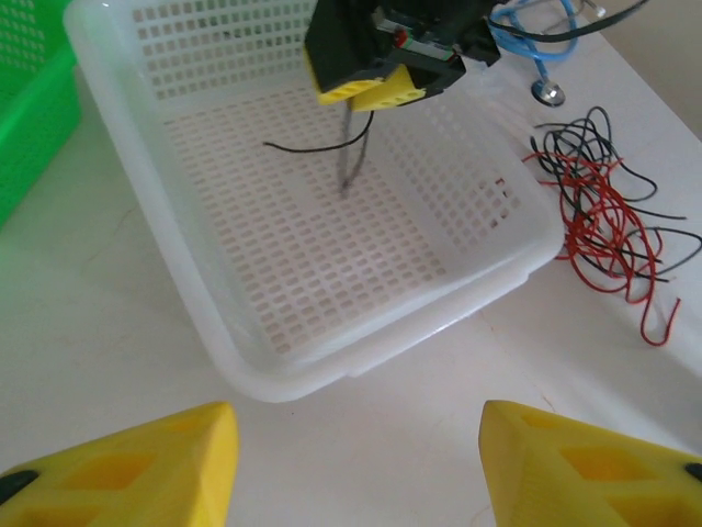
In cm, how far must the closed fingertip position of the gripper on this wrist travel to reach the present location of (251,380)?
14.2

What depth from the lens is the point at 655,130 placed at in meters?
0.566

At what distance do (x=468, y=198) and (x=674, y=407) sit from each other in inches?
10.47

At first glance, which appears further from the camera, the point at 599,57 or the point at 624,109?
the point at 599,57

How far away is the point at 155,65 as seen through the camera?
38.4 centimetres

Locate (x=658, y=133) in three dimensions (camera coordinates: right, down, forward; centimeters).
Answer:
(40.6, -17.1, 56.5)

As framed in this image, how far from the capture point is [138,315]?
0.329 metres

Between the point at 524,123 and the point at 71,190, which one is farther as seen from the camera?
the point at 524,123

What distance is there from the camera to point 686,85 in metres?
0.626

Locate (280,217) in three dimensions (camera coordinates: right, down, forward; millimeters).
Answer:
(-64, -40, 385)

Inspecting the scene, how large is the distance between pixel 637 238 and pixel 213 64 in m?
0.480

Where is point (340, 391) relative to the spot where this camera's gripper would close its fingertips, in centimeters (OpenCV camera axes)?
(-1.0, 6.4, 24.0)

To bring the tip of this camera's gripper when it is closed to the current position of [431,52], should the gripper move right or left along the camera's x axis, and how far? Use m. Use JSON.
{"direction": "right", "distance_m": 0.042}

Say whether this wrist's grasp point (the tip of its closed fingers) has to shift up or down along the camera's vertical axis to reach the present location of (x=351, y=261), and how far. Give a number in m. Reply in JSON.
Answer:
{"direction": "up", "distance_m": 0.036}

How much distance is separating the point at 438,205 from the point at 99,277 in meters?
0.292

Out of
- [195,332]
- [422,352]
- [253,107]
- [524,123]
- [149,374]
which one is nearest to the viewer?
[149,374]

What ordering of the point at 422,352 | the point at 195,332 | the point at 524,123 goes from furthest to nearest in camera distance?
the point at 524,123, the point at 422,352, the point at 195,332

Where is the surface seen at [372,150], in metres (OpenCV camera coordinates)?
(0.021, -0.113, 0.438)

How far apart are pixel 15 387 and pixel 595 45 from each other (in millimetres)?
792

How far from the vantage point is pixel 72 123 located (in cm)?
37.2

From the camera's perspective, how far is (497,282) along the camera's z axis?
281 mm

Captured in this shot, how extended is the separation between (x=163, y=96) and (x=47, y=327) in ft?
0.753

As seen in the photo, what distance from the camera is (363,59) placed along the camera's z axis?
0.757 feet

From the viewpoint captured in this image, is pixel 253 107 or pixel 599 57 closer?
pixel 253 107

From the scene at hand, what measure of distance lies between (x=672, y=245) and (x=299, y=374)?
1.526 feet

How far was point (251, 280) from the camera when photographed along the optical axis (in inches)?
13.90

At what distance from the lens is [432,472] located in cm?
31.9
